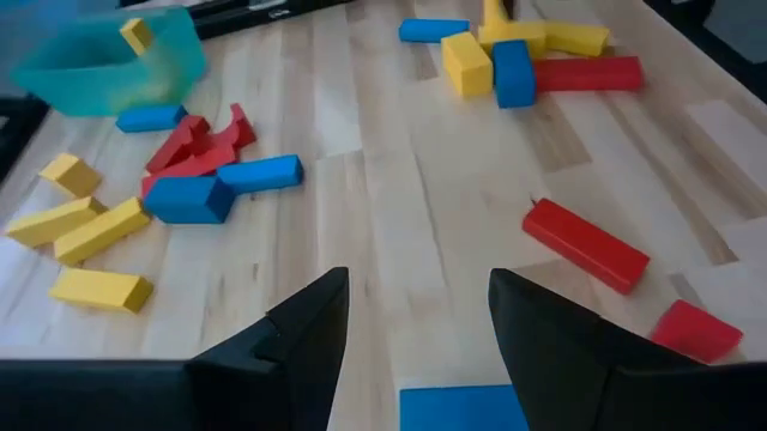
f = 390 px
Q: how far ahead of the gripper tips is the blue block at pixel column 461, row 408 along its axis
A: 2.3 in
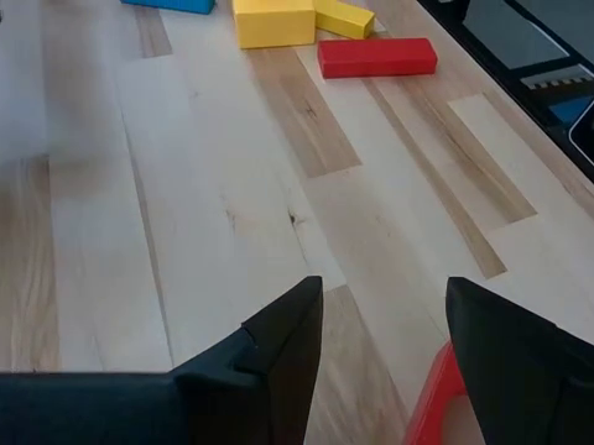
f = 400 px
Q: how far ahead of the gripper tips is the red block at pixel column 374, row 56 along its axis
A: 9.1 in
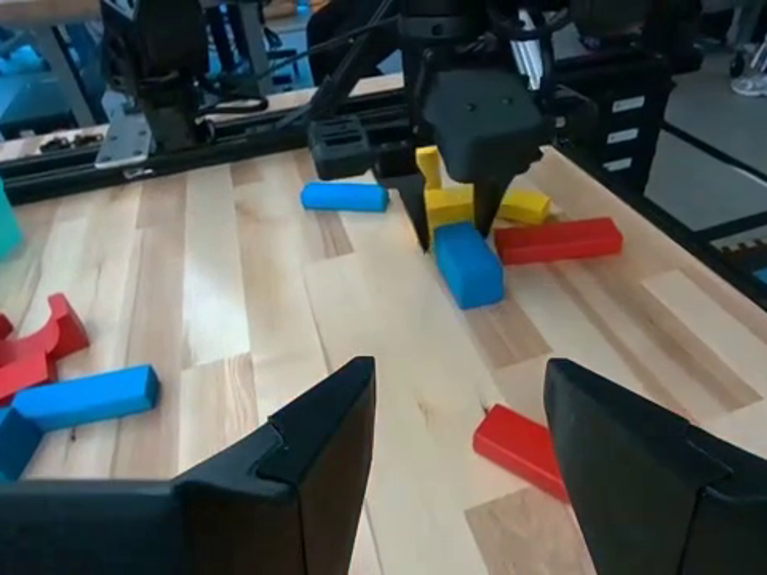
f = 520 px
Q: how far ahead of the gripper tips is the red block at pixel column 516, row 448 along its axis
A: 4.5 in
